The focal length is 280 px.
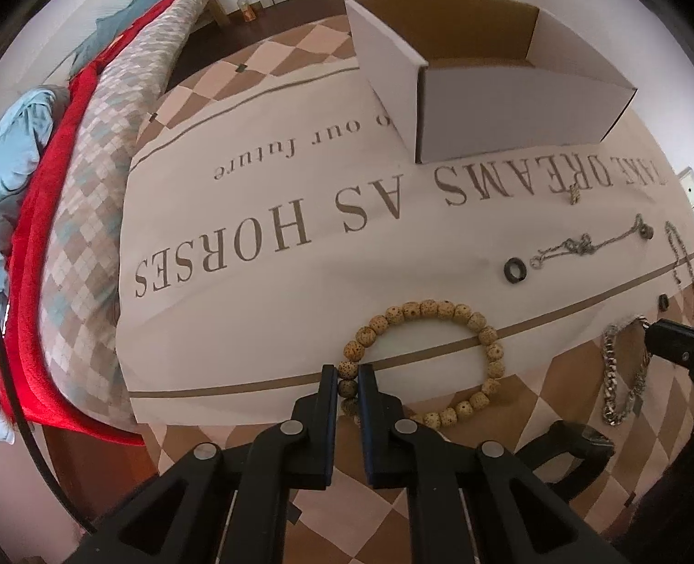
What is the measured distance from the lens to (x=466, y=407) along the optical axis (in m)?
0.117

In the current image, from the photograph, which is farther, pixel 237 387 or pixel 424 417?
pixel 237 387

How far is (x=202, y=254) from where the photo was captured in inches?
6.52

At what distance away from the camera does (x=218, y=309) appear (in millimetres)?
155

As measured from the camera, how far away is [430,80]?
0.093 meters

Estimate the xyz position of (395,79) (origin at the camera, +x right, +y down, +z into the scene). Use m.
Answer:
(0.026, -0.110, 0.122)

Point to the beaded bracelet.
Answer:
(439, 311)

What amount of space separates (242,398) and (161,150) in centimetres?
23.8

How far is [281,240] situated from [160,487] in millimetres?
137

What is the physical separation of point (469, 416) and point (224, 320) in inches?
5.62

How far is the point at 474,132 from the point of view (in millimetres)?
132

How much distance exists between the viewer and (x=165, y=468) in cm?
13.5

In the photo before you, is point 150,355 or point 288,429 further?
point 150,355

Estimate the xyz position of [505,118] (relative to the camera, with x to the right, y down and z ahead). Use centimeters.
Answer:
(8.8, -9.3, 12.0)

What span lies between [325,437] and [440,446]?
1.28 inches

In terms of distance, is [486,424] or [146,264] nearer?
[486,424]

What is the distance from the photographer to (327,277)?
0.487ft

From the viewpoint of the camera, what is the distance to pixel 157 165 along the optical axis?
20.2cm
